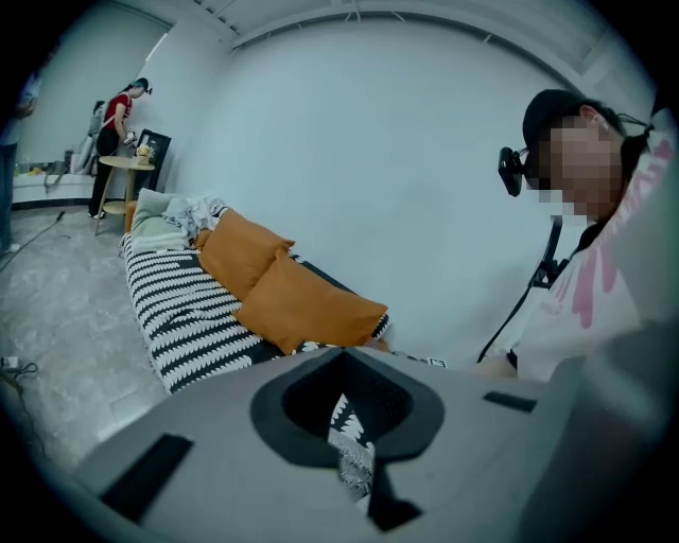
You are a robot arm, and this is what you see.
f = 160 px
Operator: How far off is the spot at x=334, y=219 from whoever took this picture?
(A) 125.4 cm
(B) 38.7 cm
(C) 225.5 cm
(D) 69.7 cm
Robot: (D)
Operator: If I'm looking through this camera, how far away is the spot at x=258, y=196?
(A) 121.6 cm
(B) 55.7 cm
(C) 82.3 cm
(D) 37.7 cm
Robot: (C)
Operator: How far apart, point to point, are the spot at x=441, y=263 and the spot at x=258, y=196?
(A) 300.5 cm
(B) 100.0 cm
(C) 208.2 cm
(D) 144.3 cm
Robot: (B)
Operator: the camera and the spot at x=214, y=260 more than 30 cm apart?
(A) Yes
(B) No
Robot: (A)
